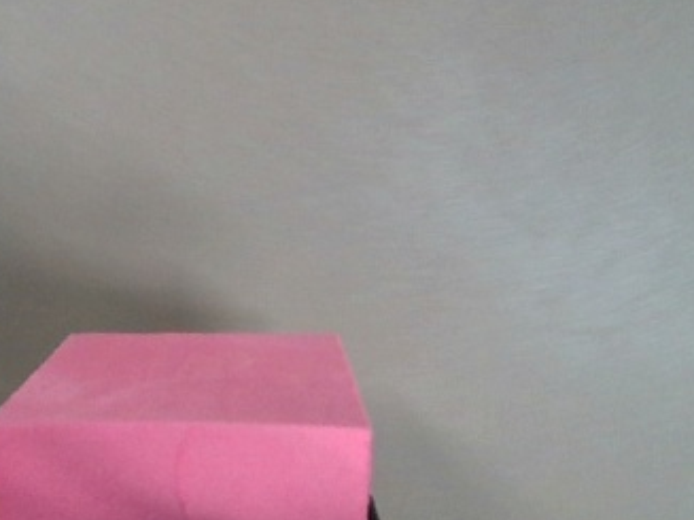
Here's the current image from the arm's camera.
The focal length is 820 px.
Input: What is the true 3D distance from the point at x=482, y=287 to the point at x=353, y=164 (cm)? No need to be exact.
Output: It's about 5 cm.
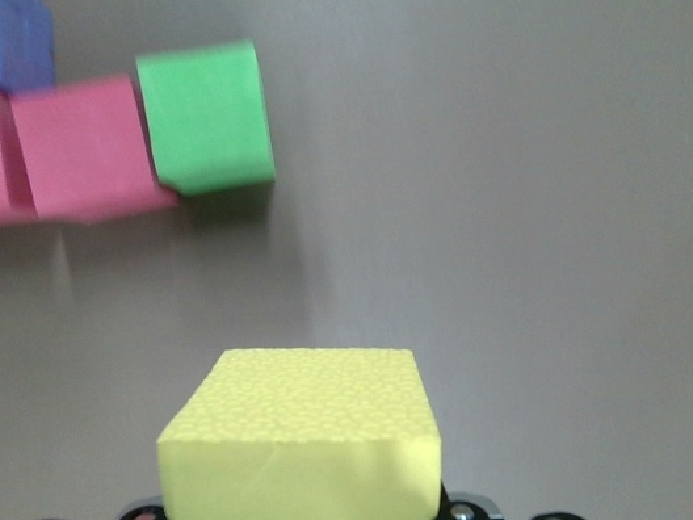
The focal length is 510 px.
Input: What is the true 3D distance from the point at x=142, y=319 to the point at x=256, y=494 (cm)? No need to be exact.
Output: It's about 24 cm.
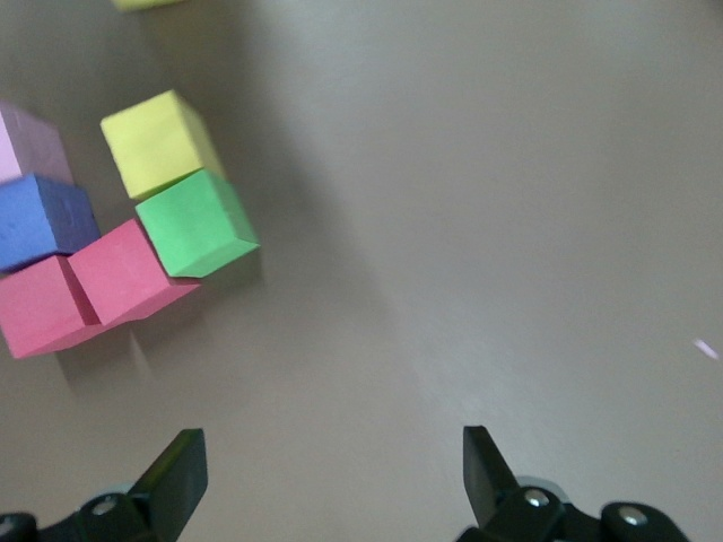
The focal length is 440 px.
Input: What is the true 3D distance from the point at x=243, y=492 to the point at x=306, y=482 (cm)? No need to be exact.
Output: It's about 6 cm.
